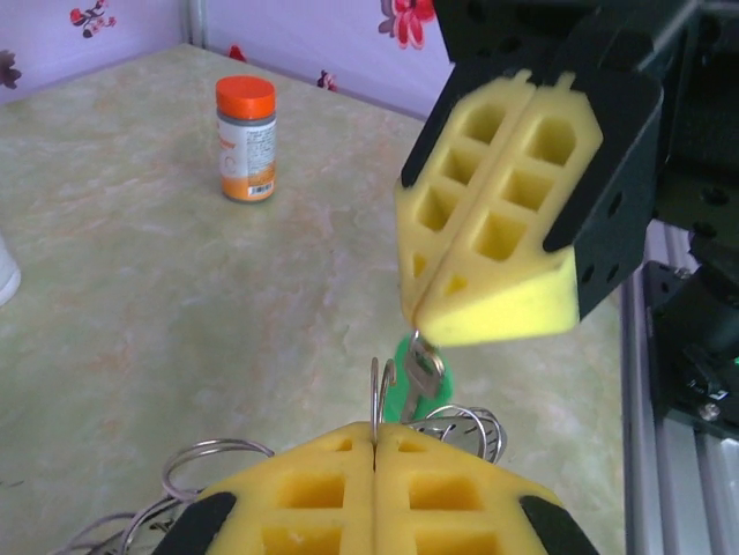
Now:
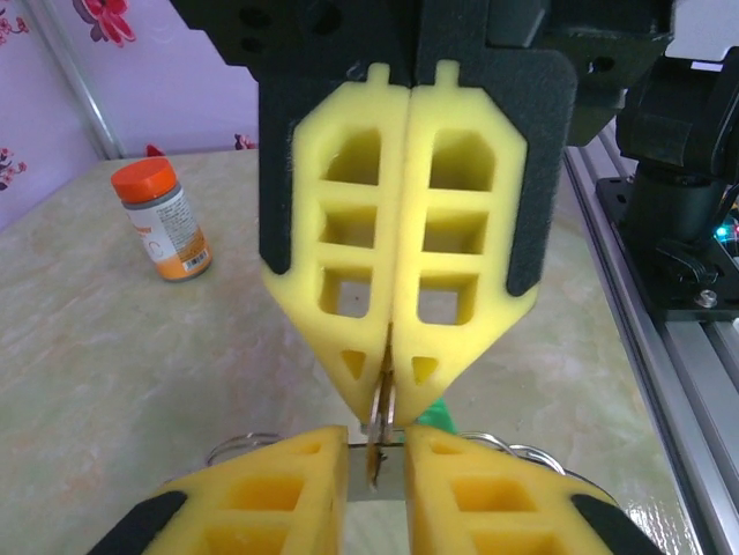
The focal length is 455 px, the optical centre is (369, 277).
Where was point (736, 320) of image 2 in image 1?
[725, 440]
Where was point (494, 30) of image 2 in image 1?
moved
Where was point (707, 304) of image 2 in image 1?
[706, 417]
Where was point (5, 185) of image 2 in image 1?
[90, 34]
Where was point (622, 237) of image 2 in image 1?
[654, 325]
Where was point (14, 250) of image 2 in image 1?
[84, 104]
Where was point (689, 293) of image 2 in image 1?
[696, 400]
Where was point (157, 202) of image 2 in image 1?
[250, 124]
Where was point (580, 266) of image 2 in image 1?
[606, 336]
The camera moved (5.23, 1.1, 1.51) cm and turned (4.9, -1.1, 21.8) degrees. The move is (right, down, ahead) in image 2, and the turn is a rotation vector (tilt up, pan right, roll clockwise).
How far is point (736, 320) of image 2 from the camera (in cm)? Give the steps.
Same point in image 1: (725, 440)
Lens distortion: small
With the camera's turn undone = (725, 440) rotated by (-4.9, 1.1, -21.8) degrees = (791, 334)
Parallax in x = 791 − 736 = 55 px
Pixels from centre = 791 − 369 = 422 px
Depth = (focal length × move right − pixels from centre × move ahead) ÷ parallax = (455 × 5.23 − 422 × 1.51) ÷ 55 = (2379.65 − 637.22) ÷ 55 = 1742.43 ÷ 55 = 31.7 cm
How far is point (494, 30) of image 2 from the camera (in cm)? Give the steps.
Same point in image 1: it moved, so can't triangulate
Depth by eye ≈ 7.0 cm
